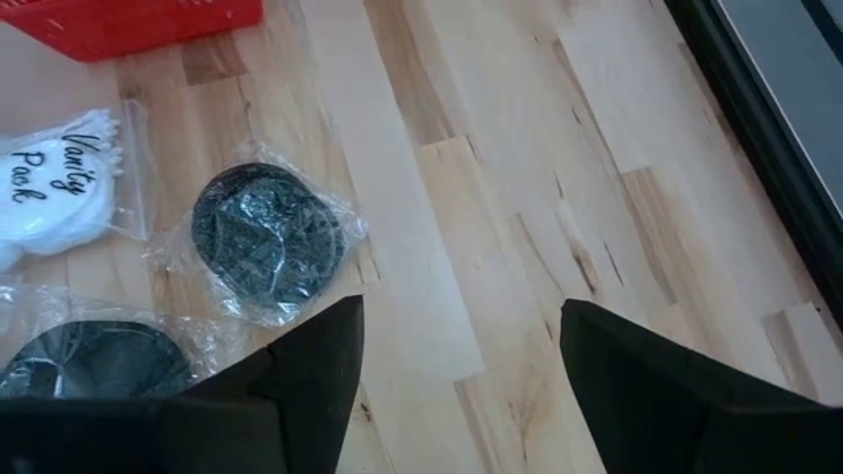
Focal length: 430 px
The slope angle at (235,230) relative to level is 6 deg.
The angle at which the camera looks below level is 75 deg.
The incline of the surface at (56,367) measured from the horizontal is 6 deg.
